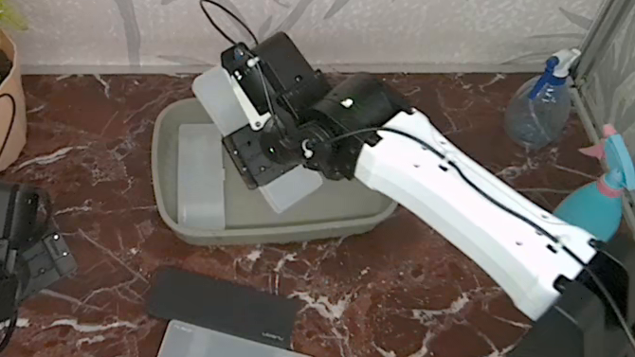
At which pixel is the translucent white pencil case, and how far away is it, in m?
(199, 174), 1.066 m
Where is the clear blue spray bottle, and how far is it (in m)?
(537, 116), 1.149 m
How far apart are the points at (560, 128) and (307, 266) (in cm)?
48.1
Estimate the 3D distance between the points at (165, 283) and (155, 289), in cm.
1.5
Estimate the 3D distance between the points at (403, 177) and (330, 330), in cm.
44.4
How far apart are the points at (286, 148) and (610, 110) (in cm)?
83.0
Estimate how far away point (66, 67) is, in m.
1.263
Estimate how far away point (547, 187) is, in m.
1.079
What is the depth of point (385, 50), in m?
1.255
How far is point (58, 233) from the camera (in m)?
0.759
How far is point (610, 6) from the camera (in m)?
1.148
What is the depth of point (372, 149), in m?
0.562
